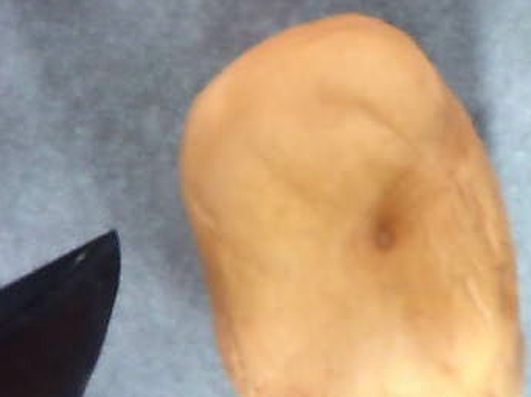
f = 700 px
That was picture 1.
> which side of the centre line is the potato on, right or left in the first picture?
right
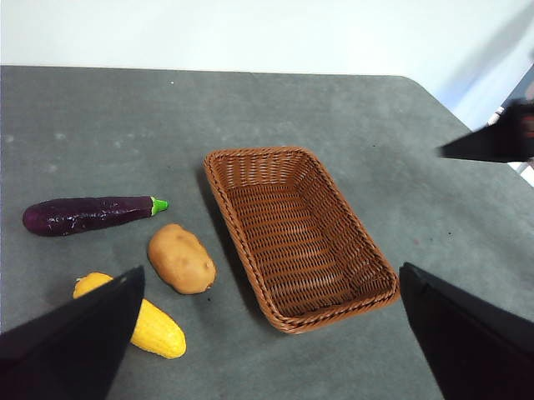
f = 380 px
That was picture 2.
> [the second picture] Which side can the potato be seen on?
left
